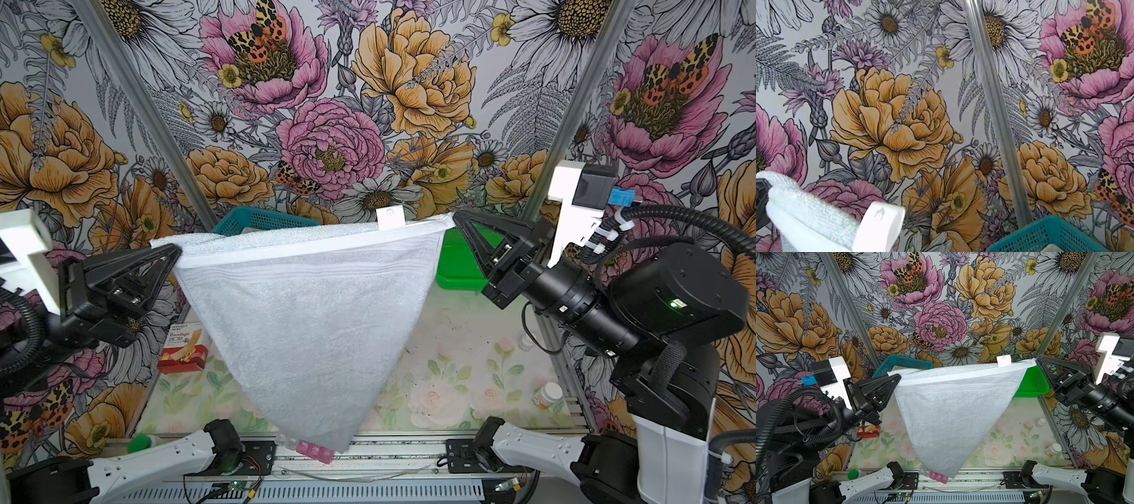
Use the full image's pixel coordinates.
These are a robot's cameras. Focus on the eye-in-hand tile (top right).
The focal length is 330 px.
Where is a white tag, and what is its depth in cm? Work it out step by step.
Pixel: (878, 231)
Opposite edges: (860, 222), (897, 238)
Size in the image = √((897 - 860)² + (238 - 222)²) = 40 px
Physical size ≈ 2.4 cm
Depth = focal length × physical size / size in the image = 330 × 2.4 / 40 = 19.8 cm
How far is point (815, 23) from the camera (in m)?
0.778
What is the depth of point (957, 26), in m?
1.004
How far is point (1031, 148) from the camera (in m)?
1.052
